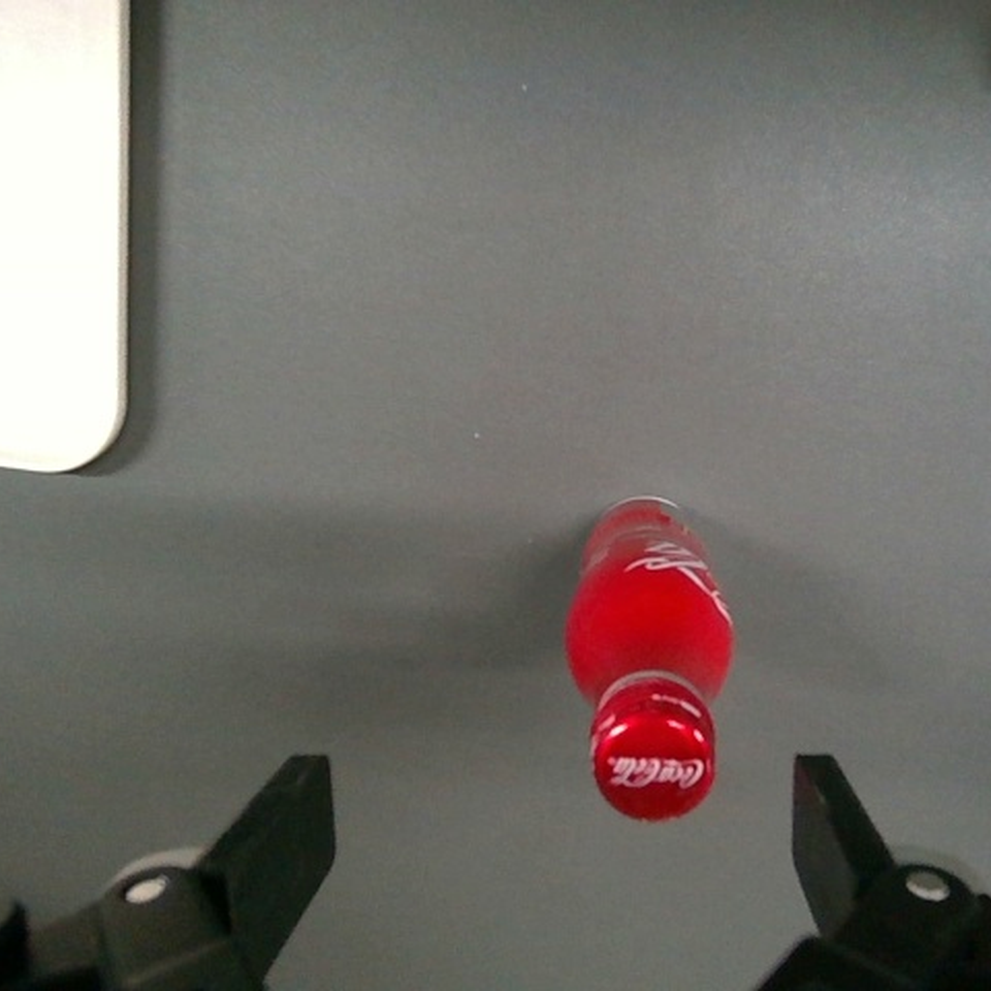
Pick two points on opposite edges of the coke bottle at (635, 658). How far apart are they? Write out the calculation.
True size ≈ 4.6 cm
Edge pixels: (568, 658), (729, 658)
Apparent size = 729 - 568 = 161 px
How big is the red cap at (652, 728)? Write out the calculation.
True size ≈ 3.1 cm
Edge pixels: (652, 674), (652, 818)
Apparent size = 818 - 674 = 144 px
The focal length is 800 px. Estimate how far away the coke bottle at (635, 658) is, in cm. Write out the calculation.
Distance = focal length · true size / apparent size = 800 · 4.6 / 161 = 22.9 cm
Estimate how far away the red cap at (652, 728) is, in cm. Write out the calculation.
Distance = focal length · true size / apparent size = 800 · 3.1 / 144 = 17.2 cm
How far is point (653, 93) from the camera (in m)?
0.320
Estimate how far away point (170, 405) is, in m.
0.347
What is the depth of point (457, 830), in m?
0.381
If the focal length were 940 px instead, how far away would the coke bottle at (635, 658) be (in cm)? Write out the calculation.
Distance = focal length · true size / apparent size = 940 · 4.6 / 161 = 26.9 cm
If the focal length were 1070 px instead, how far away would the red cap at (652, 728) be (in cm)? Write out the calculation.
Distance = focal length · true size / apparent size = 1070 · 3.1 / 144 = 23.0 cm
